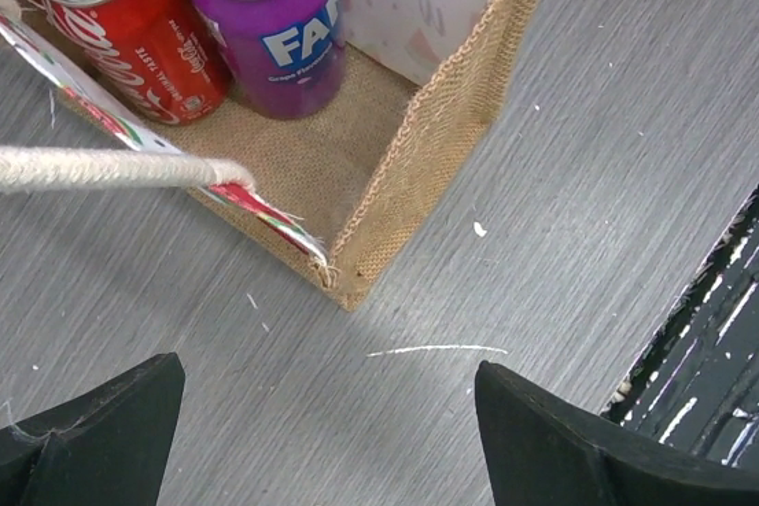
Input: How far to go forward till I'm level with the bag @ <345, 181>?
1. 17.4 centimetres 2. 31.4 centimetres 3. 9.6 centimetres 4. 5.3 centimetres
Output: 1
Input: Distance the end effector must still advance to draw even with the red can @ <135, 23>?
1. 3.6 centimetres 2. 14.8 centimetres 3. 7.3 centimetres
Output: 2
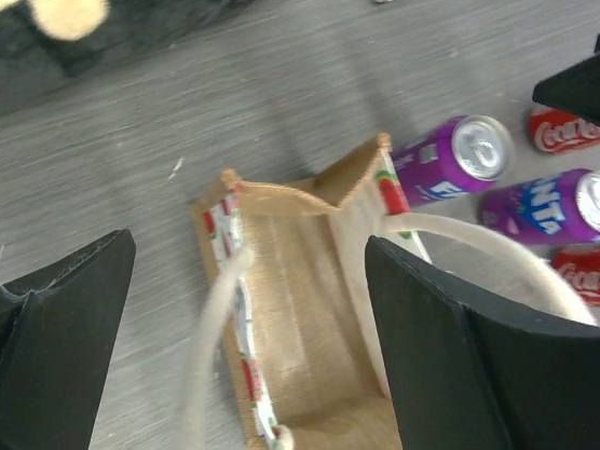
Input: How far to go forward till I'm level with the purple grape soda can @ <462, 158>?
1. 28.9 centimetres 2. 14.8 centimetres
Output: 2
Input: Distance the end effector must still advance to draw even with the canvas bag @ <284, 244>?
1. 13.5 centimetres 2. 22.8 centimetres 3. 38.6 centimetres
Output: 1
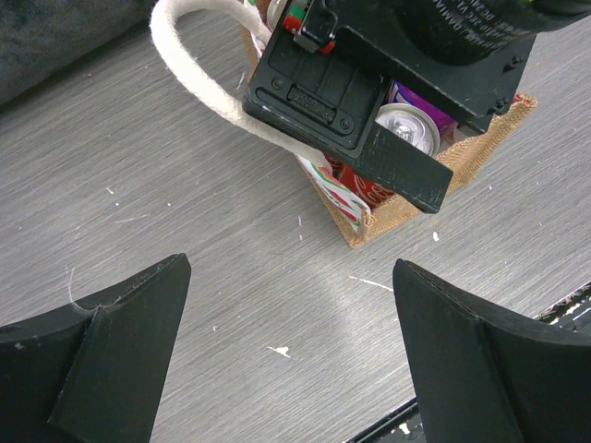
Input: How far to go forward till I'm level with the purple can @ <399, 94>?
1. 16.2 centimetres 2. 8.3 centimetres
Output: 1
Input: Distance the end effector must still advance to draw even with the red can @ <372, 193>?
1. 5.5 centimetres 2. 8.2 centimetres
Output: 2
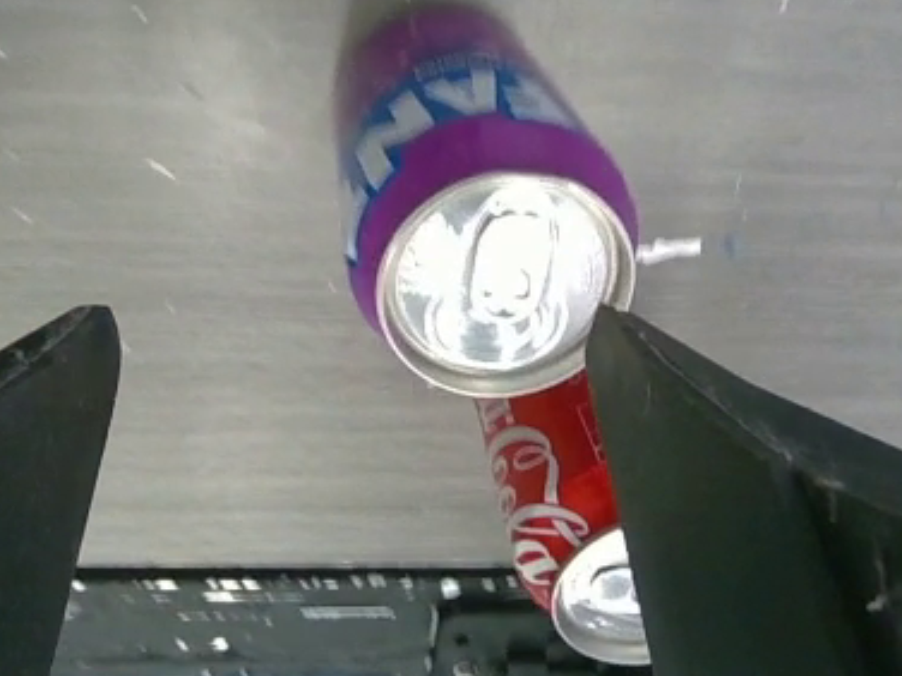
Input: How far to go forward till I'm level with the purple Fanta can @ <490, 219>?
1. 1.8 centimetres 2. 3.8 centimetres 3. 0.9 centimetres 4. 7.8 centimetres
Output: 2
Input: Distance the end effector must still advance to draw even with the red can @ <538, 435>?
1. 2.7 centimetres 2. 1.9 centimetres 3. 5.4 centimetres 4. 3.8 centimetres
Output: 4
